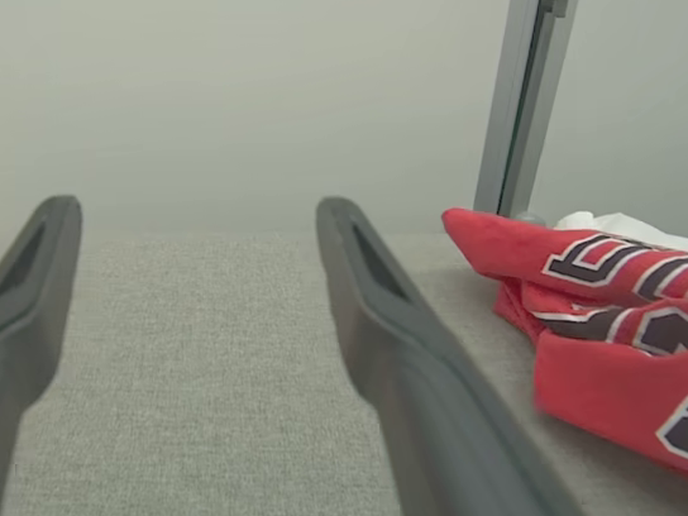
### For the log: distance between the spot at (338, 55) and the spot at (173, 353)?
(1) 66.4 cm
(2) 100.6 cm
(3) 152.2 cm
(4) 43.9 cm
(4)

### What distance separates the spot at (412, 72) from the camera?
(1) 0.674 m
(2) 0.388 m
(1)

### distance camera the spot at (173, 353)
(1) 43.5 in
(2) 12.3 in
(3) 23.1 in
(2)

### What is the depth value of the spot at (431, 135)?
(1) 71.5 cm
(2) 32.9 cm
(1)

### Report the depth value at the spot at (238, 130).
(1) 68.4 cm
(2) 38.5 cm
(1)

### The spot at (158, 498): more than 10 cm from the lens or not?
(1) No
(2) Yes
(2)

